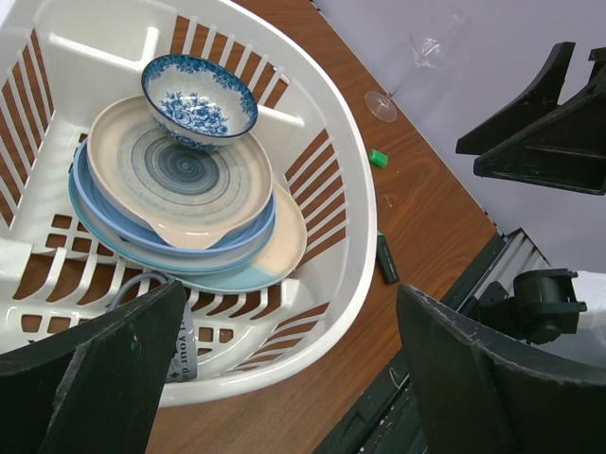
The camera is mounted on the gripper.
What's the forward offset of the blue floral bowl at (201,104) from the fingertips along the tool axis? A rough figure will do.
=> 31 centimeters.
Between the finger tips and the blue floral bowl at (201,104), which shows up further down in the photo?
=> The finger tips.
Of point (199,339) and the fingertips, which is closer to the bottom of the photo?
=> Point (199,339).
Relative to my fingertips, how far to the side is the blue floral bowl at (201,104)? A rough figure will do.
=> 12 centimeters left.
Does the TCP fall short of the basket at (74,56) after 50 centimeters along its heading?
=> No.
